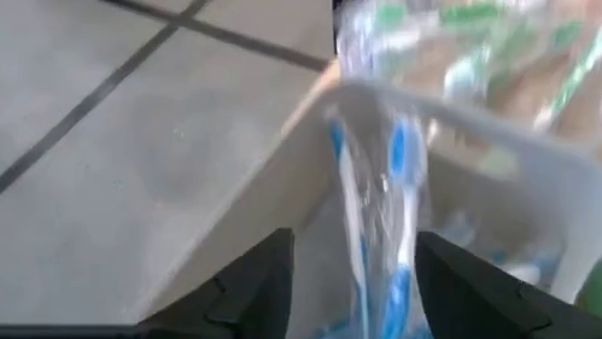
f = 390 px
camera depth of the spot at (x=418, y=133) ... 172 mm
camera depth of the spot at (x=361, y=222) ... 165 mm
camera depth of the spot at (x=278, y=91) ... 1554 mm
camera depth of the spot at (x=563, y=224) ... 161 mm
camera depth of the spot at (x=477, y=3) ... 249 mm
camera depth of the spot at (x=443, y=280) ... 82 mm
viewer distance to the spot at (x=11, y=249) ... 1282 mm
